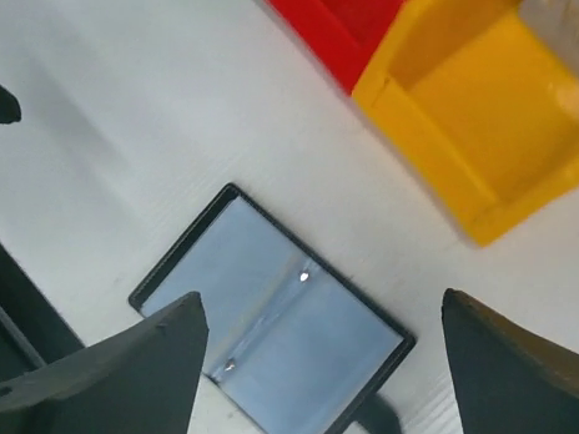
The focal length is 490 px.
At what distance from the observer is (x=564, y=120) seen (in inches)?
11.34

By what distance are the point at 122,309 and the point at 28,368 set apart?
0.242ft

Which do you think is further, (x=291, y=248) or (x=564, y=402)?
(x=291, y=248)

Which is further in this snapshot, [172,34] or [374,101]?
[172,34]

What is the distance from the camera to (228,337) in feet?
0.971

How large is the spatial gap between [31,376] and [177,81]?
290 mm

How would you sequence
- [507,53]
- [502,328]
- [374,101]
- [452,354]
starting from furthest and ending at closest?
1. [507,53]
2. [374,101]
3. [452,354]
4. [502,328]

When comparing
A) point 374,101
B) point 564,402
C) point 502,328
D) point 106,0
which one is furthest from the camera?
point 106,0

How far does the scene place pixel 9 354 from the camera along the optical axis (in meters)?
0.330

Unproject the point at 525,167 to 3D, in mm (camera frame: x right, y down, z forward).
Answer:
(144, -30, 286)

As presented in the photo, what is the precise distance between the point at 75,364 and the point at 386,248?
228 mm

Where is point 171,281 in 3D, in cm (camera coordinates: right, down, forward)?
(-7.4, 4.1, 31.3)

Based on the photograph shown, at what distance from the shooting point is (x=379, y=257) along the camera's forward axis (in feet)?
0.972

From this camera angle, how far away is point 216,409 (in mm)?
297

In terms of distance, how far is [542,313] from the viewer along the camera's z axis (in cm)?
27.1

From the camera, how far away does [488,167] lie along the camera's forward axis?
0.951 feet

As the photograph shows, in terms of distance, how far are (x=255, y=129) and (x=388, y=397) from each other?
0.191 meters

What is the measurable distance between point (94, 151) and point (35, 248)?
0.078m

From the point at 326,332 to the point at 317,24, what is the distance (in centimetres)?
18.3

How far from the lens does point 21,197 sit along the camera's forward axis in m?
0.356

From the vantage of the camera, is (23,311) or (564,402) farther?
(23,311)

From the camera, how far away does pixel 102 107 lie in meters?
0.357

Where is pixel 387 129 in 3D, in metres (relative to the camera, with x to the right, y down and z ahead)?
(0.056, -0.050, 0.278)
